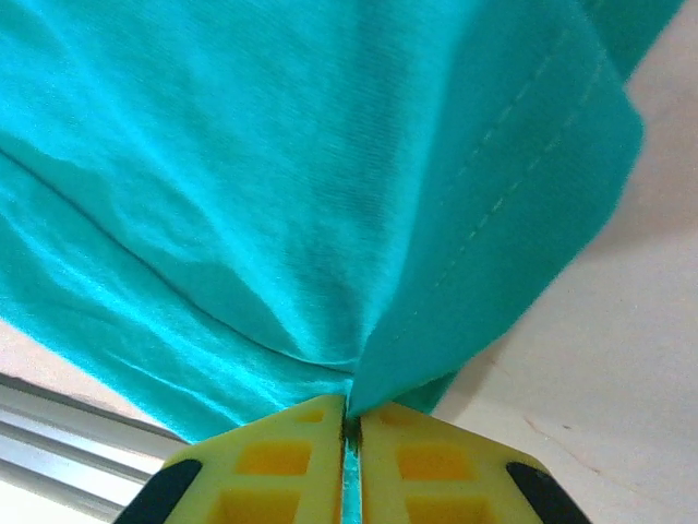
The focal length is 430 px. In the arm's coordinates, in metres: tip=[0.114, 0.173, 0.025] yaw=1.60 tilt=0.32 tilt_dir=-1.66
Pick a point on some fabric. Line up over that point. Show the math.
Fabric: pixel (273, 204)
Where the gripper would land: (367, 383)
Gap right in the image ≈ -0.018 m
Gap up in the image ≈ 0.045 m
Image right, in the arm's axes = (cos(yaw), sin(yaw)) = (cos(1.60), sin(1.60)) = (-0.029, 1.000)
Image up, in the arm's axes = (-sin(yaw), cos(yaw)) = (-1.000, -0.029)
Move = gap right * image right + gap up * image up = -0.018 * (-0.029, 1.000) + 0.045 * (-1.000, -0.029) = (-0.044, -0.019) m
Target = tip + move = (0.114, 0.173) + (-0.044, -0.019) = (0.070, 0.154) m
Distance to move = sqrt((-0.044)^2 + (-0.019)^2) = 0.048 m
Lined up to begin with (within 0.02 m)? 0.048 >= 0.02, so no
